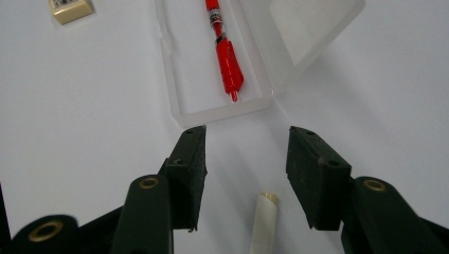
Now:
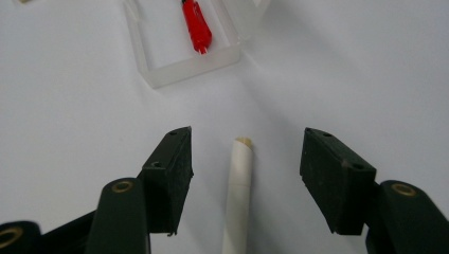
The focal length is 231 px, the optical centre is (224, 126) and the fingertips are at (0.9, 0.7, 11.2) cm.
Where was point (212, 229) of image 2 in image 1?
out of view
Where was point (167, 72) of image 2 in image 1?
[198, 116]
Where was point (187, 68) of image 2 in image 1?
[218, 112]
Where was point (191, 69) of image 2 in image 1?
[221, 113]
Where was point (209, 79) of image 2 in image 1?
[237, 124]
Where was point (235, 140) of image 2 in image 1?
[261, 194]
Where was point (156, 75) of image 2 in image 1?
[187, 119]
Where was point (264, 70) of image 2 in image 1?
[292, 119]
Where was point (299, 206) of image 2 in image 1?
out of view
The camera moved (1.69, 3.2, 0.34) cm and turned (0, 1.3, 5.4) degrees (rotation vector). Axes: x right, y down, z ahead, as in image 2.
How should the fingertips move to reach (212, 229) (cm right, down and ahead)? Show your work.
Match in image 1: out of view, so can't triangulate
Depth ≈ 13.1 cm
Right of the camera = (x - centre x) * depth / focal length = (212 - 224) * 13.1 / 231 = -0.7 cm
Down from the camera = (y - centre y) * depth / focal length = (229 - 126) * 13.1 / 231 = 5.8 cm
Offset = (right, down, depth) - fingertips = (-0.7, 5.8, 13.1) - (0.9, 0.7, 11.2) = (-1.6, 5.1, 1.9) cm
If I closed now, would that point be between the fingertips? no
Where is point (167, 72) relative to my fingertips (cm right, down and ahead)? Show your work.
Match in image 1: (198, 116)
Lens distortion: small
With the camera's turn undone = (198, 116) rotated by (0, -1.3, -5.4) degrees = (192, 119)
Shift in y = 119 - 72 = 47 px
Pixels from centre = 119 - 126 = -7 px
Depth = (focal length * move down - pixels from centre * move ahead) / shift = (231 * 3.2 - (-7) * 0.34) / 47 = (739.2 - (-2.38)) / 47 = 741.58 / 47 = 15.8 cm
Right of the camera = (x - centre x) * depth / focal length = (167 - 224) * 15.8 / 231 = -3.9 cm
Down from the camera = (y - centre y) * depth / focal length = (72 - 126) * 15.8 / 231 = -3.7 cm
Offset = (right, down, depth) - fingertips = (-3.9, -3.7, 15.8) - (0.9, 0.7, 11.2) = (-4.8, -4.4, 4.6) cm
If I closed now, would that point be between the fingertips? no
